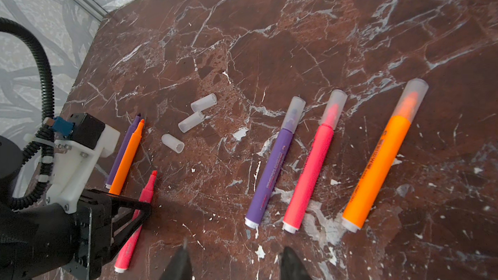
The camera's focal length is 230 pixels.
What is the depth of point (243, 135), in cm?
28.9
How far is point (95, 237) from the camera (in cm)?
22.3
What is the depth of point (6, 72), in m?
0.57
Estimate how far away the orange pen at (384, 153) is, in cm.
18.7
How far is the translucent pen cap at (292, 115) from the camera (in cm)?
24.4
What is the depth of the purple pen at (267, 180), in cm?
22.8
